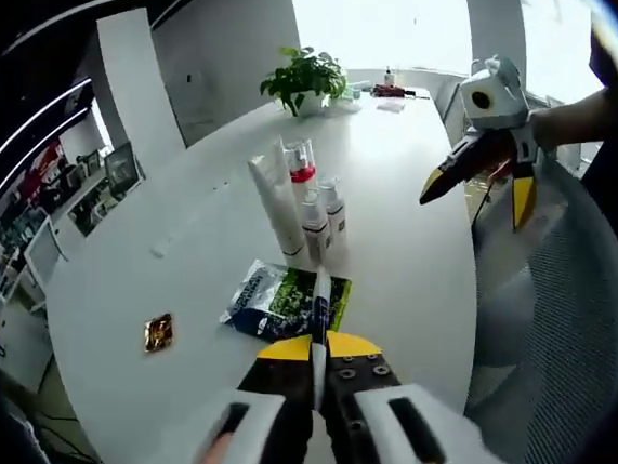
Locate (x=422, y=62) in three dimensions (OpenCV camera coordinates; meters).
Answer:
(1.120, -1.684, 1.588)

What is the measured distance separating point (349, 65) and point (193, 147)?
74.58 inches

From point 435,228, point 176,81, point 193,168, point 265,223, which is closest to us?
point 435,228

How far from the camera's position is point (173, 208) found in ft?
1.846

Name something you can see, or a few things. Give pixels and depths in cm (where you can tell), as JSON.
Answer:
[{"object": "small gold packet", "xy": [157, 332], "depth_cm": 28.5}, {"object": "round white table", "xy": [179, 240], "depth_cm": 44.9}, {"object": "red collar", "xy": [302, 173], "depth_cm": 29.1}, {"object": "potted plant", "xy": [307, 78], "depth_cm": 81.7}, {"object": "tall white tube", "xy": [275, 213], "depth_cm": 27.3}, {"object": "grey chair", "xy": [568, 327]}]

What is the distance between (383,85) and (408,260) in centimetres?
136.3

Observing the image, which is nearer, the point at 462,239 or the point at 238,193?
the point at 462,239

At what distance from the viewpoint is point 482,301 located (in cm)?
25.2

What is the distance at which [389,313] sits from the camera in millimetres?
263

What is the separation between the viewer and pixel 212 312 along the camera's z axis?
0.306 m

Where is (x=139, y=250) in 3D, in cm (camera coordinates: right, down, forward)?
(-42.3, 4.7, 45.4)

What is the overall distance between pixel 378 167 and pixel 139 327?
2.015 feet

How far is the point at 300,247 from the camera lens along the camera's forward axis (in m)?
0.320

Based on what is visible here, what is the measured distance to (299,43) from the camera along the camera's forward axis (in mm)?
1834

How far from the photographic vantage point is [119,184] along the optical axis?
1.522 metres

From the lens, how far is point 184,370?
0.239 meters

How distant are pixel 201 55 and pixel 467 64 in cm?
319.2

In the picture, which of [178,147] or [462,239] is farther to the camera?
[178,147]
